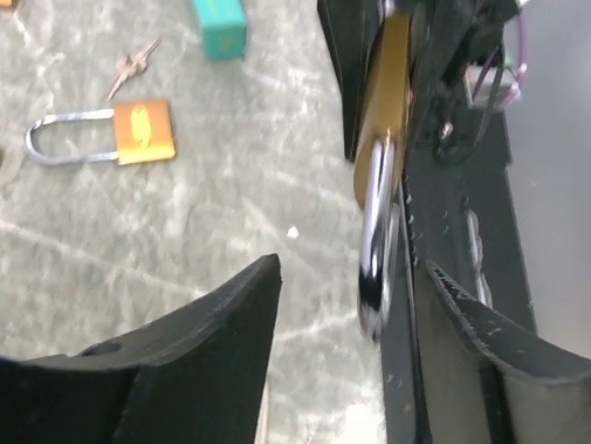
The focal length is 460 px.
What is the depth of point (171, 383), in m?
0.07
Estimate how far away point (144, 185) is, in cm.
39.3
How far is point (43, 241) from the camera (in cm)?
36.1
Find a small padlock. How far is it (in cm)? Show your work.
Pixel: (142, 127)
Endpoints: (24, 145), (170, 128)
Size in the image = sqrt((170 - 24)^2 + (145 - 128)^2) = 147 px
Physical size ≈ 11.6 cm
Depth = focal length * physical size / size in the image = 460 * 11.6 / 147 = 36.3 cm
